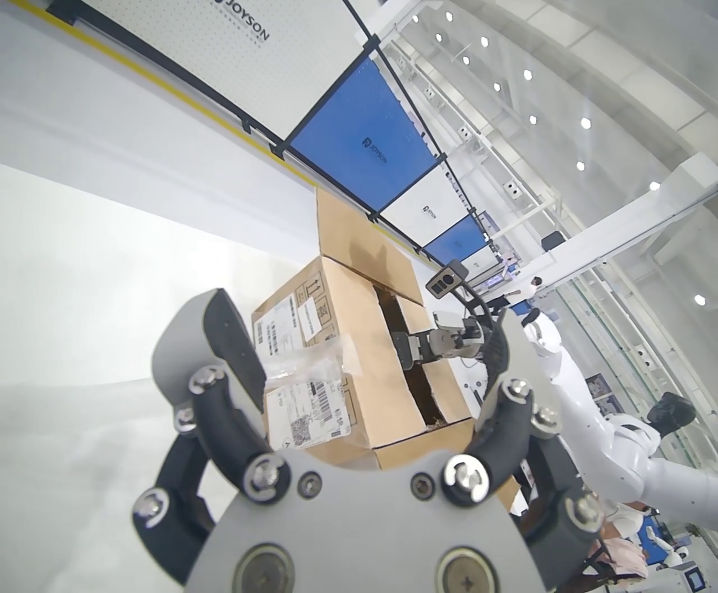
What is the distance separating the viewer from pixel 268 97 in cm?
189.8

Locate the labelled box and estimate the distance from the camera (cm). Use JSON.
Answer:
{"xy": [347, 359], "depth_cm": 28.2}

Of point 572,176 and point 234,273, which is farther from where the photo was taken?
point 572,176

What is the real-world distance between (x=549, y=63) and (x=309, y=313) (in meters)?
7.383

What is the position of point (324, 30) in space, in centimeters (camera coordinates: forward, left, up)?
(166.2, 28.1, 174.6)

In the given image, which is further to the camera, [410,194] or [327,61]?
[410,194]

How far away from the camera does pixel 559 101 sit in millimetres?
5059

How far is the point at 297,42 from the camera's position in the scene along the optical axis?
167.2 cm

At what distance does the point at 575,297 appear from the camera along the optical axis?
237.42 inches

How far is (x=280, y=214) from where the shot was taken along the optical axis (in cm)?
188.7

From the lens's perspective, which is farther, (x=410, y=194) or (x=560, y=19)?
(x=560, y=19)

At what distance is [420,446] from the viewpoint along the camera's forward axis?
0.941 feet

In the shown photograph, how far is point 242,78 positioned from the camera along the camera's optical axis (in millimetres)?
1744

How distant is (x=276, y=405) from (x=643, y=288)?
7.844 metres

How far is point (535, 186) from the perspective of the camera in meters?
5.757

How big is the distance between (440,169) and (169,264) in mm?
3295

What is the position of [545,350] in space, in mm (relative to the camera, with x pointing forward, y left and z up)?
(412, -279, -85)

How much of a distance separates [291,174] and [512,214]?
5439mm
